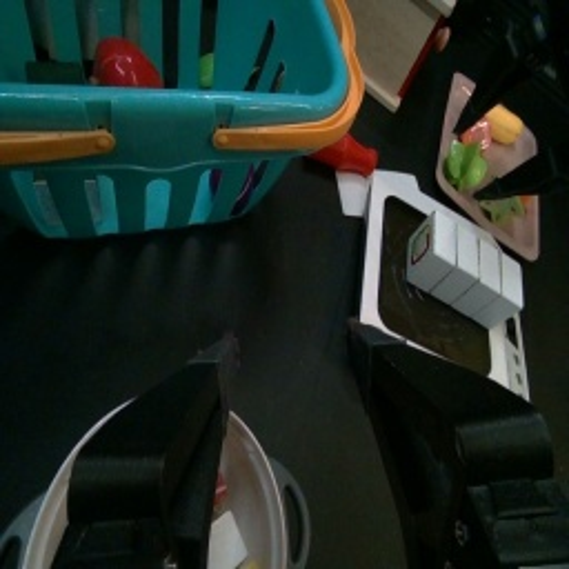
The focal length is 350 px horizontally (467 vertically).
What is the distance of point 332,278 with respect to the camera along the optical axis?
1.101ft

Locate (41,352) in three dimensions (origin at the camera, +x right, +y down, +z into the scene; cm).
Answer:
(-17.1, 3.4, 24.1)

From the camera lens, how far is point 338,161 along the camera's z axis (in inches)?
14.61

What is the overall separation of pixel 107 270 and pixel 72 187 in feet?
0.248

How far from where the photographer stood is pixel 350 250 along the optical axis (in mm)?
354

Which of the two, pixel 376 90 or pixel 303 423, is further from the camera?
pixel 376 90

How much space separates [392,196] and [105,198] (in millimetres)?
279

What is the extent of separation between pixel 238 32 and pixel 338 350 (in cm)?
23.9

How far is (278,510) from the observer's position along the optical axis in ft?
0.626

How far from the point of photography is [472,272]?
31.8 cm

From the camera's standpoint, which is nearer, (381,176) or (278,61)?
(278,61)

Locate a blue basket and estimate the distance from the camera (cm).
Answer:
(132, 190), 22.4 cm

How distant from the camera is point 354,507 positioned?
0.887ft

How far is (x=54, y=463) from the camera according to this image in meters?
0.223

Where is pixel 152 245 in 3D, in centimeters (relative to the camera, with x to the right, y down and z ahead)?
(-11.2, -2.6, 29.2)

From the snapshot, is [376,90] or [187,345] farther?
[376,90]

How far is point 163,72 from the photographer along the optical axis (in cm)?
33.6

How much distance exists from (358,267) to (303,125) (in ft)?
0.562
